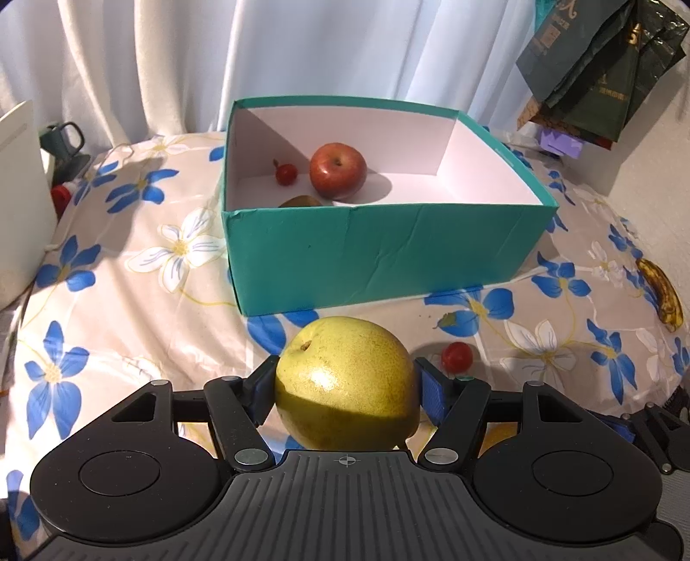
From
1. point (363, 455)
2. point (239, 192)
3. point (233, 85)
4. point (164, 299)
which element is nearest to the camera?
point (363, 455)

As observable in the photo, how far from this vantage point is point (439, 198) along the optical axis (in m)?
0.406

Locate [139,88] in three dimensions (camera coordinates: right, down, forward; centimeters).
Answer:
(-31.7, -30.1, 35.2)

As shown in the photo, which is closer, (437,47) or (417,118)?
(417,118)

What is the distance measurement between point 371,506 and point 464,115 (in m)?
0.426

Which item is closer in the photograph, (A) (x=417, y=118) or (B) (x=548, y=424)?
(B) (x=548, y=424)

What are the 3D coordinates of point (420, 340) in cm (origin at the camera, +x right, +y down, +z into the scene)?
(6.4, 4.7, 26.7)

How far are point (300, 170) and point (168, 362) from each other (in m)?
0.277

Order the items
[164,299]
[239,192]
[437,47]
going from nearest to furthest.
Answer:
[164,299] < [239,192] < [437,47]

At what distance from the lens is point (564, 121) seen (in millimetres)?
411

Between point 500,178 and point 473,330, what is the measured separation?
0.178 metres

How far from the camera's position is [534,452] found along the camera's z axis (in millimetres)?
56

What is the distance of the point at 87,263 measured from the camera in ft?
0.859

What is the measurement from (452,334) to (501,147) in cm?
21.7

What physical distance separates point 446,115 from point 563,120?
260mm

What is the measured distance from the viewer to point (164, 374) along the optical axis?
208 millimetres

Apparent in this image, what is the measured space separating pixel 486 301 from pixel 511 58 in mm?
558

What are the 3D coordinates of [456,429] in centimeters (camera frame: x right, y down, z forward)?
(2.7, 3.6, 7.0)

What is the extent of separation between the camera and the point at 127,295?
0.248m

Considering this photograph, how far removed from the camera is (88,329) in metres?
0.219

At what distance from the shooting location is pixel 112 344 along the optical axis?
21.5 centimetres

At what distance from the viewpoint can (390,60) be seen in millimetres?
469

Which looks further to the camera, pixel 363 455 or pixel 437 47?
pixel 437 47
